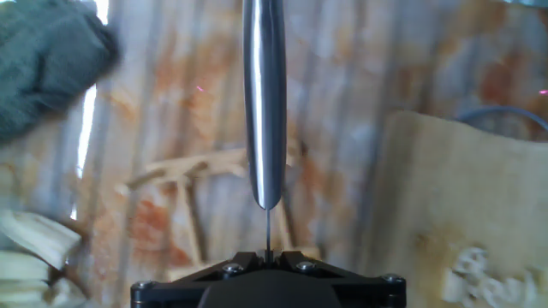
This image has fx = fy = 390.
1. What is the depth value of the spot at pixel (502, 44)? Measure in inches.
15.5
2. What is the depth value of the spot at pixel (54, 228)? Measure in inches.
15.3
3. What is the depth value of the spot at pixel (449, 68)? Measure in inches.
15.5
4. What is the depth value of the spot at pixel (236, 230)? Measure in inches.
16.1
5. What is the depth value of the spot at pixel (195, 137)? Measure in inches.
15.7
